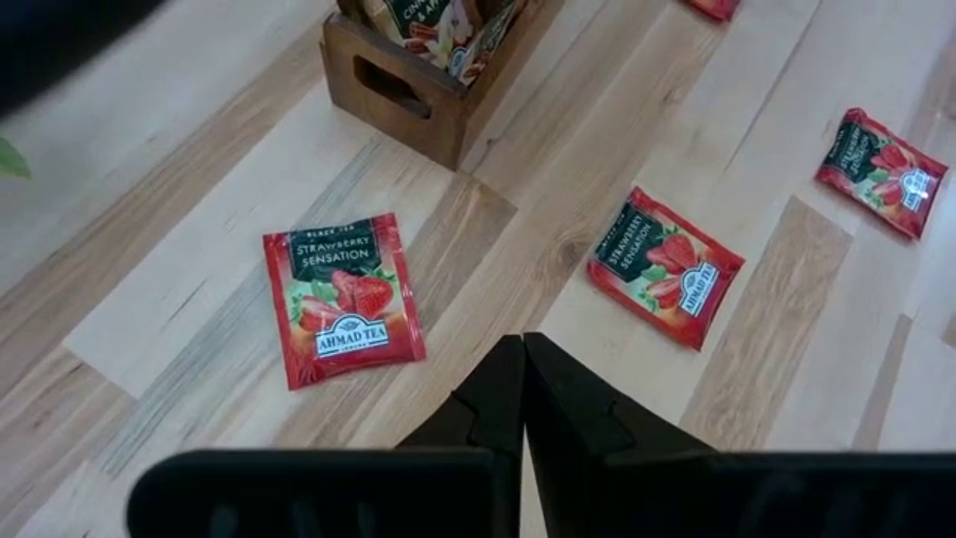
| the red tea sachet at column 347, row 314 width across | 6.3 cm |
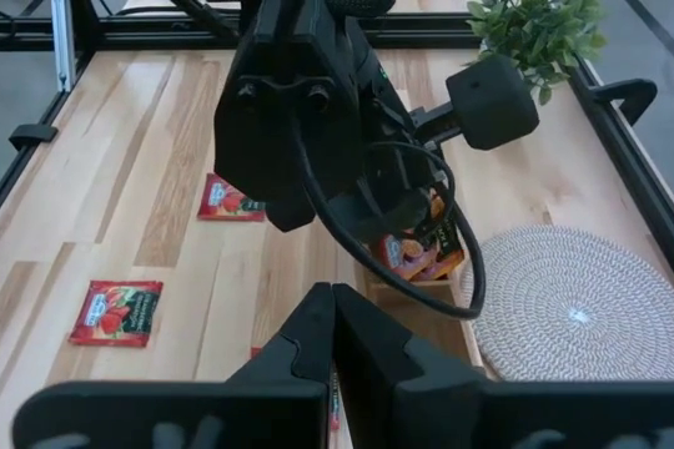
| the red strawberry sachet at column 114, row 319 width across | 7.1 cm |
